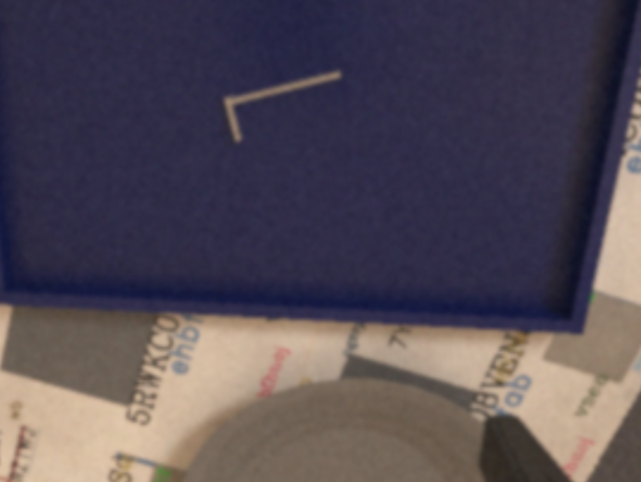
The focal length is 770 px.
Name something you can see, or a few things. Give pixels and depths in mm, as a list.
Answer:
- hex key (271, 91): 345 mm
- tray (321, 179): 364 mm

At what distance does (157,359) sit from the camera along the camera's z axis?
39.9cm

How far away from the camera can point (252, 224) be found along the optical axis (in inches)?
14.59

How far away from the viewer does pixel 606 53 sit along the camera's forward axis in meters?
0.347

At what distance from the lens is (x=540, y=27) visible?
13.49 inches
